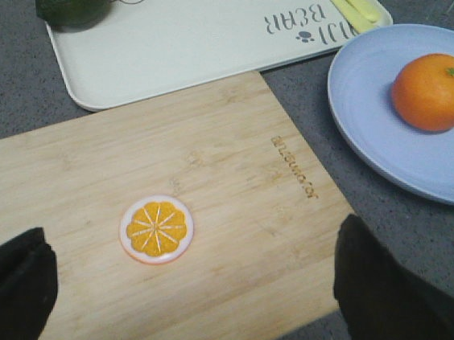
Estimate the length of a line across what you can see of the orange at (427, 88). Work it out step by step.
True span: about 6.8 cm
Opposite edges: (427, 55), (427, 129)
Apparent span = 129 - 55 = 74 px
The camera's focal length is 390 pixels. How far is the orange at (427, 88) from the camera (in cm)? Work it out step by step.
Depth = focal length * true span / apparent span = 390 * 6.8 / 74 = 35.8 cm
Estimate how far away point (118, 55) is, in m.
0.427
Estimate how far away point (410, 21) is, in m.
0.485
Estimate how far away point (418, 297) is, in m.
0.072
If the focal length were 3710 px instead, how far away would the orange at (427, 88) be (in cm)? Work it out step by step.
Depth = focal length * true span / apparent span = 3710 * 6.8 / 74 = 340.9 cm
